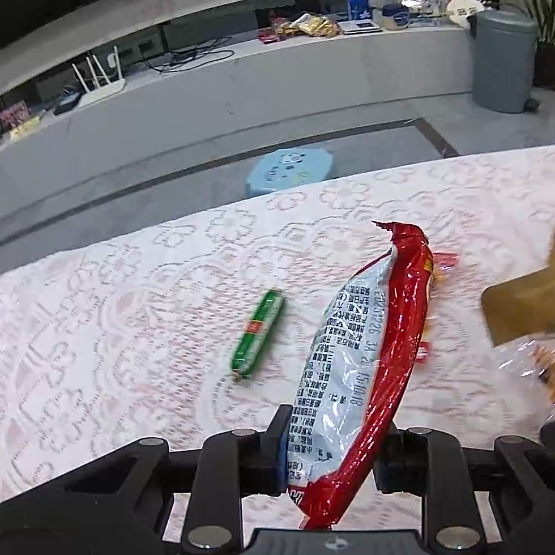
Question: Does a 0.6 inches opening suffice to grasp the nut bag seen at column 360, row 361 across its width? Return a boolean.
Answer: False

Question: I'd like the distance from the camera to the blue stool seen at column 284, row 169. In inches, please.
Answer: It's about 39.5 inches away.

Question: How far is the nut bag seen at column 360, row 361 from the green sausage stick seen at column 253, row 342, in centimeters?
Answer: Close to 22.7 centimeters.

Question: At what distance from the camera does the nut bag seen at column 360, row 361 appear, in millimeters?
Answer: Around 115 millimeters.

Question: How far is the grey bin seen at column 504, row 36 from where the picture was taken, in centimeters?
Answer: About 118.9 centimeters.

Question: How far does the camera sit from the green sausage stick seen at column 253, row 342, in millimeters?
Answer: The depth is 330 millimeters.

